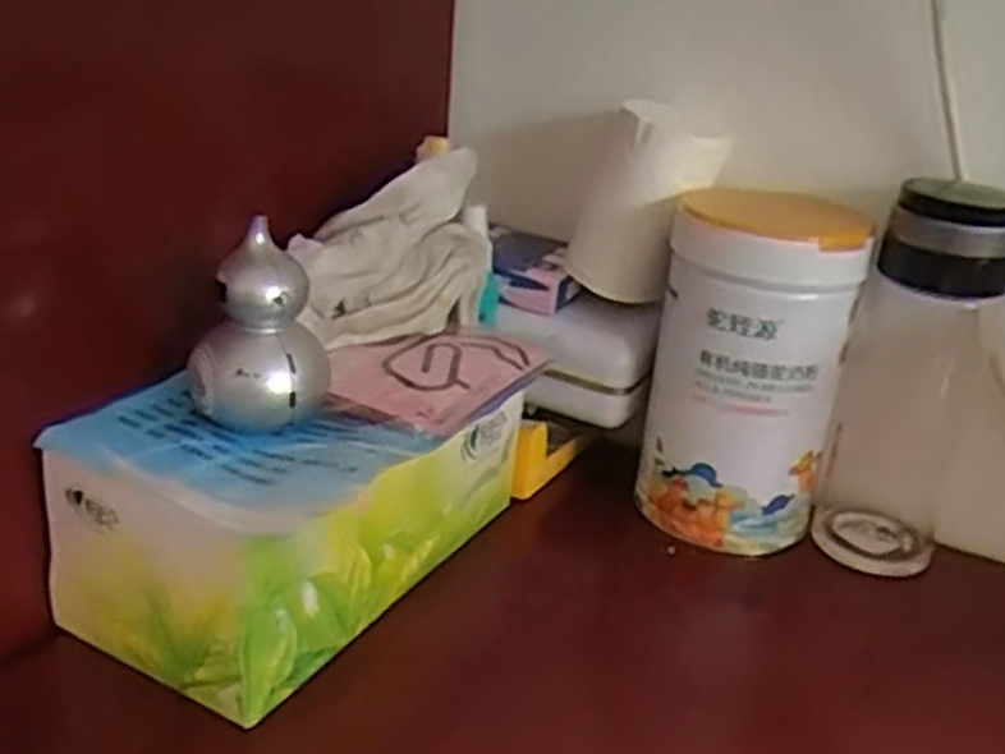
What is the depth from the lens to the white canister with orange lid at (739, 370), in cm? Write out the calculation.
Opposite edges: (781, 193), (711, 550)
True size parallel to the image plane ≈ 21.8 cm
Apparent size = √((781 - 711)² + (550 - 193)²) = 364 px
Focal length ≈ 1010 px
Depth = focal length × true size / apparent size = 1010 × 21.8 / 364 = 60.5 cm
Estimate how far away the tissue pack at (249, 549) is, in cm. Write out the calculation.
Opposite edges: (45, 500), (511, 500)
True size parallel to the image plane ≈ 24.2 cm
Apparent size = 511 - 45 = 466 px
Depth = focal length × true size / apparent size = 1010 × 24.2 / 466 = 52.5 cm
